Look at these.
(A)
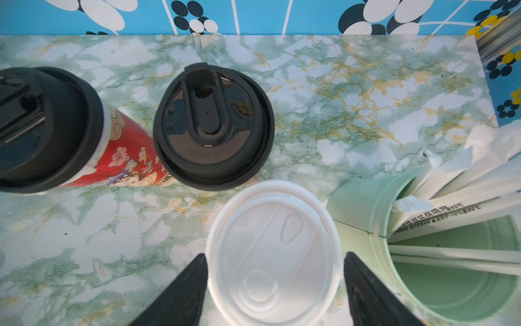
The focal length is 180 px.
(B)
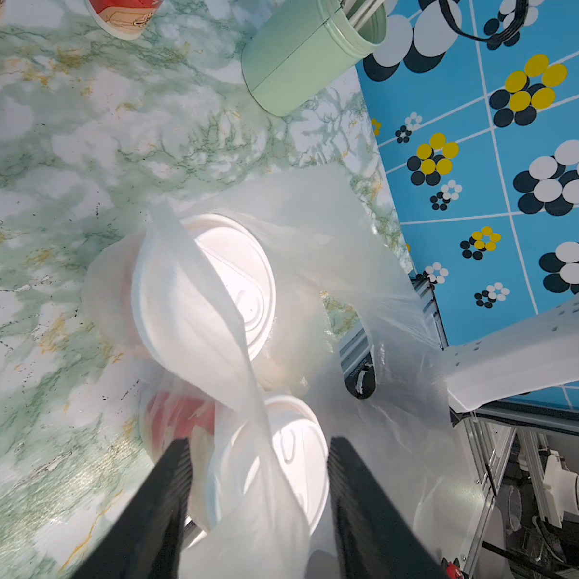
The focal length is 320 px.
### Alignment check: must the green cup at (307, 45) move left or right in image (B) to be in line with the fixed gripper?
left

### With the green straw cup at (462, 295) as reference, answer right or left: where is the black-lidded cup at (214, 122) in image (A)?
left

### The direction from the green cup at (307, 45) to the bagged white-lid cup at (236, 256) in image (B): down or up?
down

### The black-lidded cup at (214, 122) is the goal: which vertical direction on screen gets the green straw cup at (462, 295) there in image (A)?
up

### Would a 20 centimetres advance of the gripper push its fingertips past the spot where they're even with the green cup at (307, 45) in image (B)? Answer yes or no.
No.

